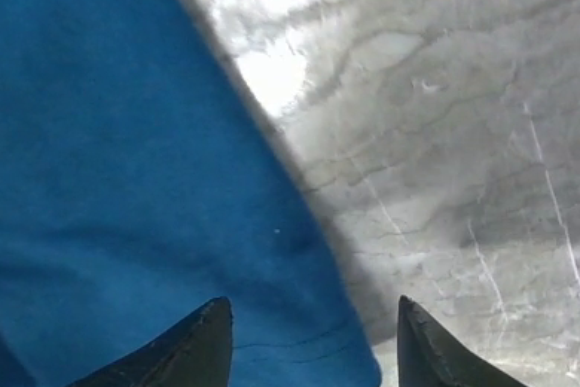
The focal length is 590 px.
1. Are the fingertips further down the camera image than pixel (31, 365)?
No.
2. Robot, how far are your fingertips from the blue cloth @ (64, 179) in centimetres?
8.4 cm away.
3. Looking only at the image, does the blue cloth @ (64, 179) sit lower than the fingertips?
No.
